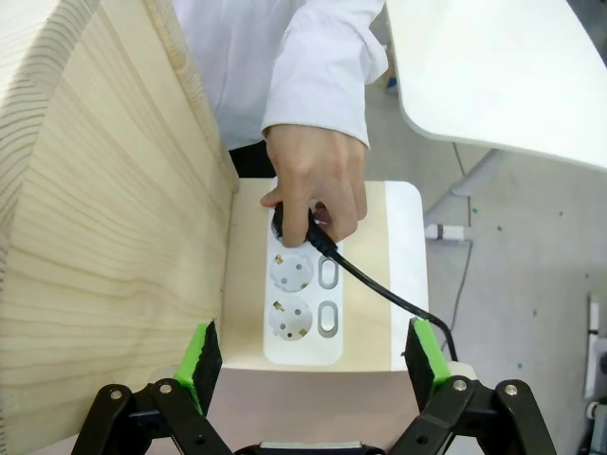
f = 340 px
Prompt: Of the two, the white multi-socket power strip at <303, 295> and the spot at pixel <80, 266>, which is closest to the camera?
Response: spot at pixel <80, 266>

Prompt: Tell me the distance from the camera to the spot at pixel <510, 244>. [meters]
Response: 1.311

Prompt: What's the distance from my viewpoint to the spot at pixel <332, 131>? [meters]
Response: 0.250

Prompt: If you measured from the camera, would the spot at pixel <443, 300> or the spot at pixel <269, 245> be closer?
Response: spot at pixel <269, 245>

